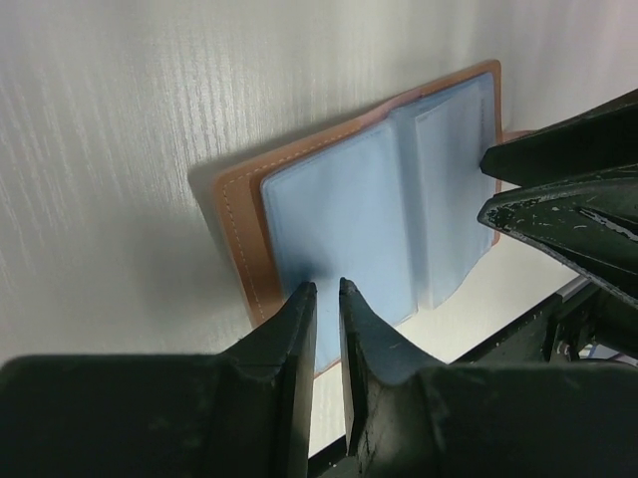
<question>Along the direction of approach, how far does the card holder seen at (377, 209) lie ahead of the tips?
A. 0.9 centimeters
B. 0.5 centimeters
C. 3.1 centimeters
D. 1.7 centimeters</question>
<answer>C</answer>
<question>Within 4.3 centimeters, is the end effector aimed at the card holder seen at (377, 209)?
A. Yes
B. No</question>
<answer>A</answer>
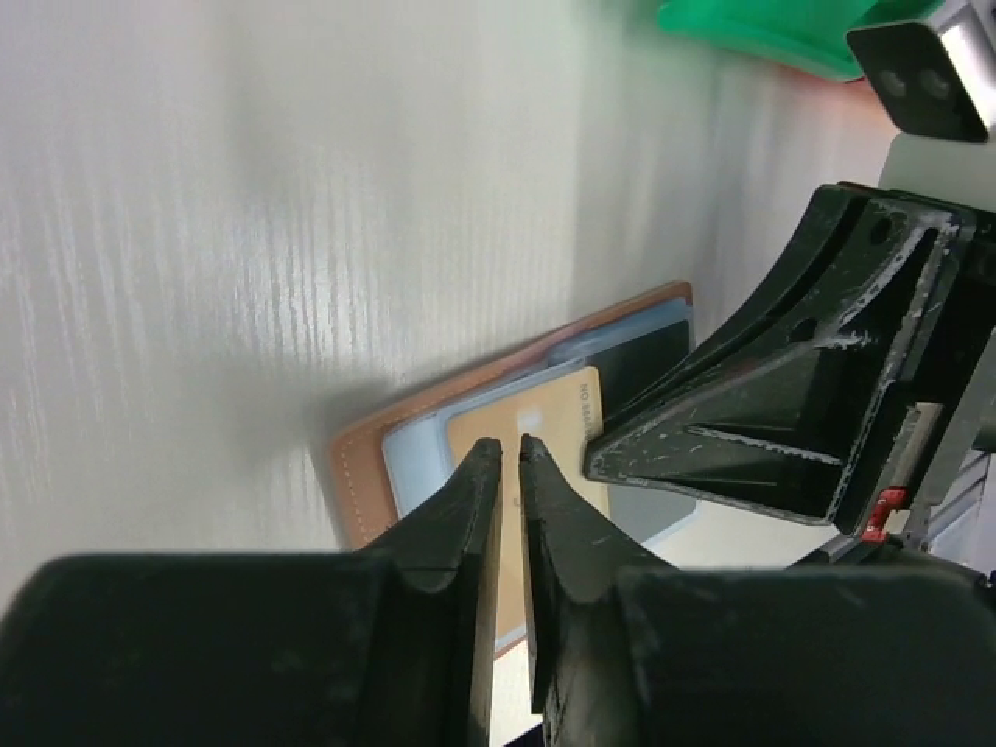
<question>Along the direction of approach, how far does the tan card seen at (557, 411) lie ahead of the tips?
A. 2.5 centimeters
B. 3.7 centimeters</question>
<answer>B</answer>
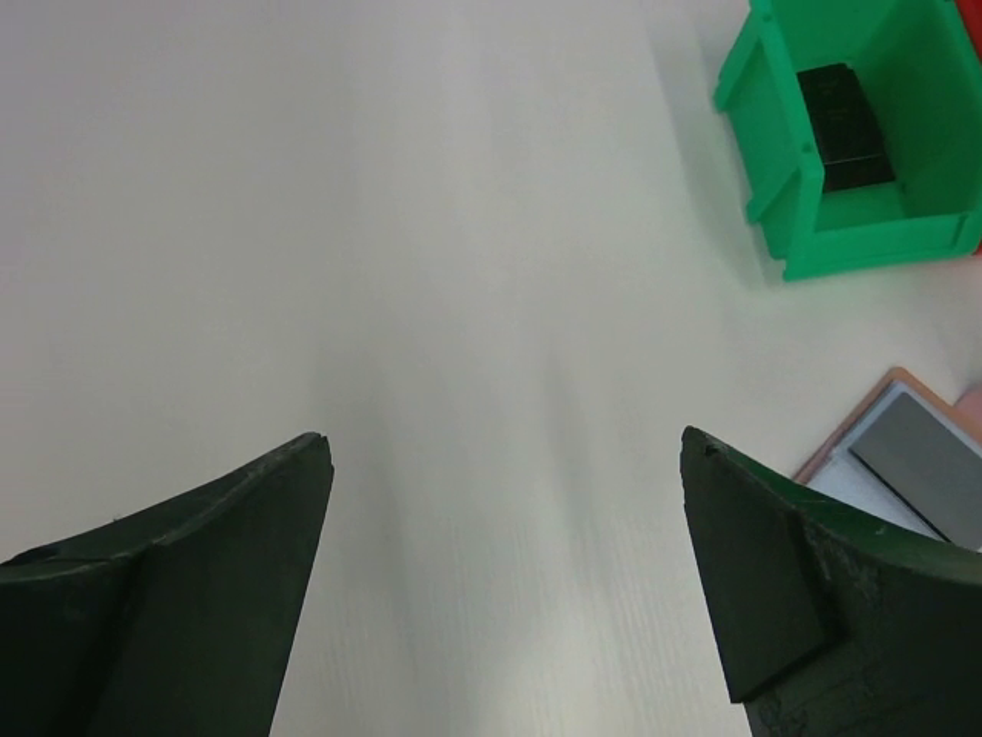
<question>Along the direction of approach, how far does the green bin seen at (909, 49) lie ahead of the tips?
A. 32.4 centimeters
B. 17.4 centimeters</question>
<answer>A</answer>
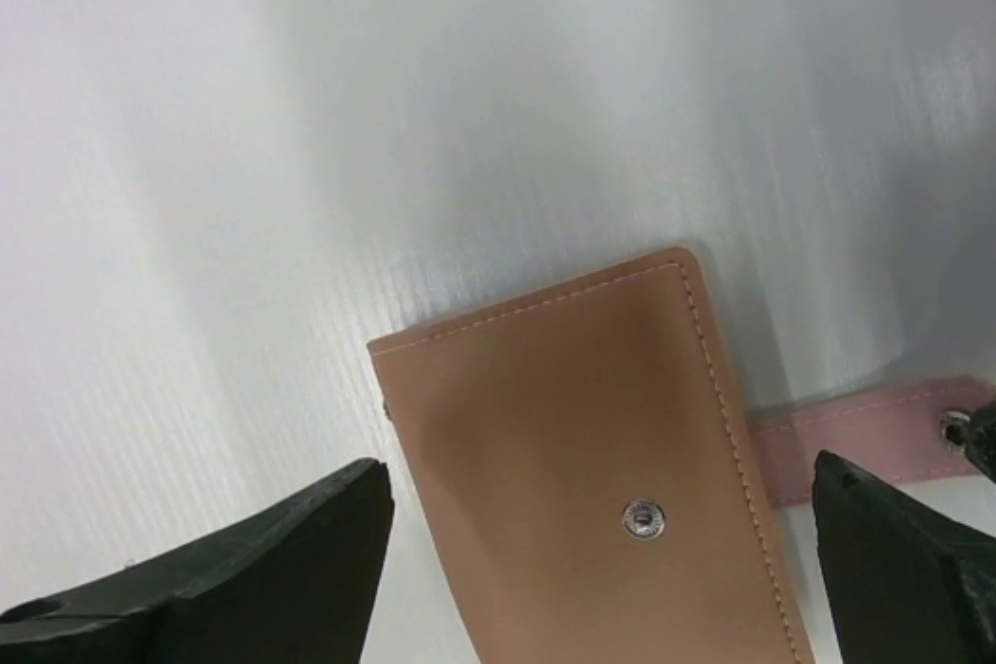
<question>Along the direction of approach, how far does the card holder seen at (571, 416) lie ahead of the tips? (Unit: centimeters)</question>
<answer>1.5 centimeters</answer>
